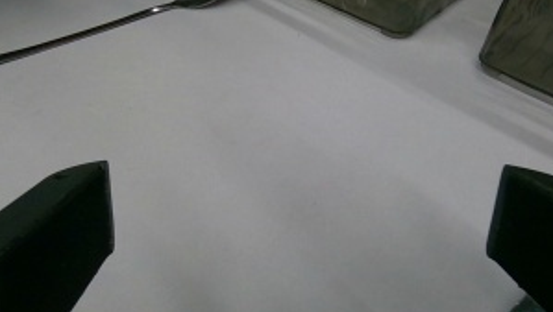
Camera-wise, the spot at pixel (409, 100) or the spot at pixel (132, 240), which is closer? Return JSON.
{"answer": "spot at pixel (132, 240)"}
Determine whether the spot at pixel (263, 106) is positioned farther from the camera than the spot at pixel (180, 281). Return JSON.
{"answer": true}
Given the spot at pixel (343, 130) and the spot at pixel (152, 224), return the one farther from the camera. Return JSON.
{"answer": "spot at pixel (343, 130)"}
